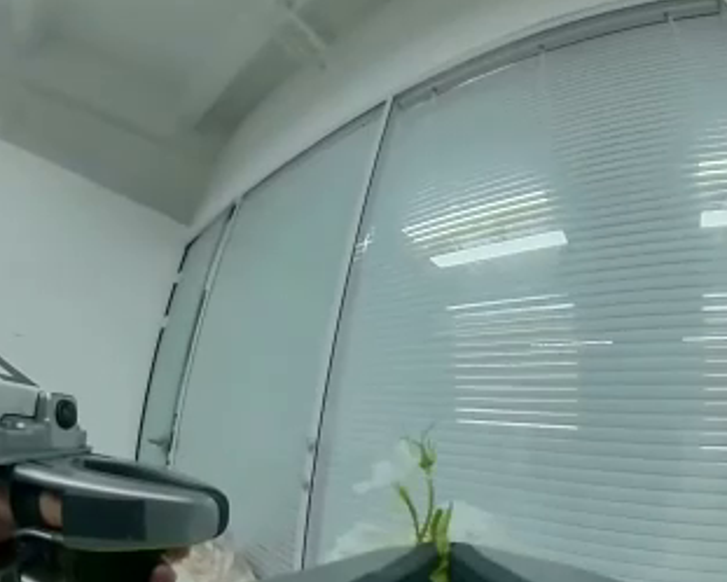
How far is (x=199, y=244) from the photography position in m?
2.429

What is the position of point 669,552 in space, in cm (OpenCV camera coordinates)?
(42.6, 35.9, 28.8)

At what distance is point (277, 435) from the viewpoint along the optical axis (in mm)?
1001

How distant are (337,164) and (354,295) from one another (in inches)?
25.26

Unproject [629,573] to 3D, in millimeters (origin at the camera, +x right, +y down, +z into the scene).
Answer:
(381, 406, 312)

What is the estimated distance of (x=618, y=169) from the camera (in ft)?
2.003

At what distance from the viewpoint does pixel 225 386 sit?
1355mm

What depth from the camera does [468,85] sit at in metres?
1.089

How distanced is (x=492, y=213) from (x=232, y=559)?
118.1 centimetres

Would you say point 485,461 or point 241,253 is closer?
point 485,461

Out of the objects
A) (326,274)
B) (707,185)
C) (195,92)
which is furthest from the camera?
(195,92)

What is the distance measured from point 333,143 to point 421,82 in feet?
1.477

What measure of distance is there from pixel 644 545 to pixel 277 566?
919 mm

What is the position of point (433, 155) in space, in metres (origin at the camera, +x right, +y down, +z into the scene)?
(0.195, -0.407, 1.036)

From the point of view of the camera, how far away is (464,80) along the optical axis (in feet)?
3.670

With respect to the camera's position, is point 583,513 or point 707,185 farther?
point 707,185

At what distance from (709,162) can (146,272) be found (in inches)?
119.11

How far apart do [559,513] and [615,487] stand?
103 millimetres

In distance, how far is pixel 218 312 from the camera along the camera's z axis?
1669 mm

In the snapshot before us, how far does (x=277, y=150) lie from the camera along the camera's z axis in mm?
1962

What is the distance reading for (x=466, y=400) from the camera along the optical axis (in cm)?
64.3

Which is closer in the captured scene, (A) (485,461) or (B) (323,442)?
(A) (485,461)

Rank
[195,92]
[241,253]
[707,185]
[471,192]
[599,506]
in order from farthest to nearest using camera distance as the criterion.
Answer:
[195,92], [241,253], [471,192], [707,185], [599,506]
